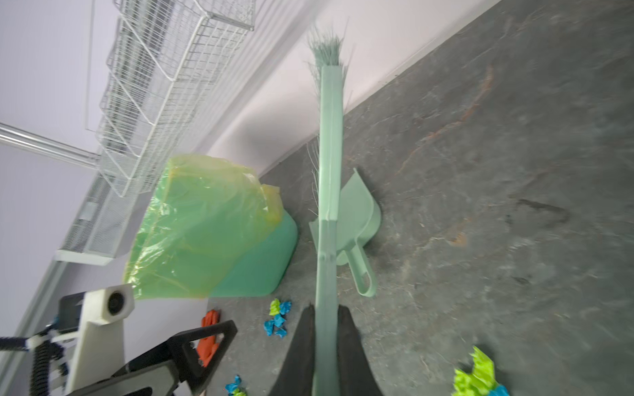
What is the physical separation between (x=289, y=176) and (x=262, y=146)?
0.436ft

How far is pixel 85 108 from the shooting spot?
23.02 inches

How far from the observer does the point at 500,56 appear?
292 mm

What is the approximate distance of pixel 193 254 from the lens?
36.6 centimetres

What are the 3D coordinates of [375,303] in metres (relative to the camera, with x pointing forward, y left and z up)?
(0.330, -0.085, -0.142)

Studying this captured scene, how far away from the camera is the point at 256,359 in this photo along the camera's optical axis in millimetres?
503

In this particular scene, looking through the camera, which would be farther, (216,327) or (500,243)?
(216,327)

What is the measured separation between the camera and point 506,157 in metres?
0.257

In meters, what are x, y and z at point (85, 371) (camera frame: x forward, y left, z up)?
(0.209, 0.200, -0.140)

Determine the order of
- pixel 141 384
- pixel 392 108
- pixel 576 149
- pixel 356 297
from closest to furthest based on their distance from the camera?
pixel 141 384 → pixel 576 149 → pixel 356 297 → pixel 392 108

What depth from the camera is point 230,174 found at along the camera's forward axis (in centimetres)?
41.4

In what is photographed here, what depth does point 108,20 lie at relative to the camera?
0.412 metres

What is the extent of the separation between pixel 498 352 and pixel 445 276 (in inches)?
3.02

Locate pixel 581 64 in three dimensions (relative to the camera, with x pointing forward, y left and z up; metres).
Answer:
(0.229, -0.280, 0.133)

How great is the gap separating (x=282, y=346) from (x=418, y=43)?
590 millimetres

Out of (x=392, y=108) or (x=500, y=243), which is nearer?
(x=500, y=243)

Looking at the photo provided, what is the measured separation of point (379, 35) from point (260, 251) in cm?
43.4

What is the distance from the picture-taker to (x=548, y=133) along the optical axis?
0.766 ft

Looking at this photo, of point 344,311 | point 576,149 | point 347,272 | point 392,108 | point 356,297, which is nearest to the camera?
point 344,311

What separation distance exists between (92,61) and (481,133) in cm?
72.9

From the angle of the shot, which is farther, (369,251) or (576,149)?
(369,251)

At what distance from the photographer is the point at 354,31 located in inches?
15.73

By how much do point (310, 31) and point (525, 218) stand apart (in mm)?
419
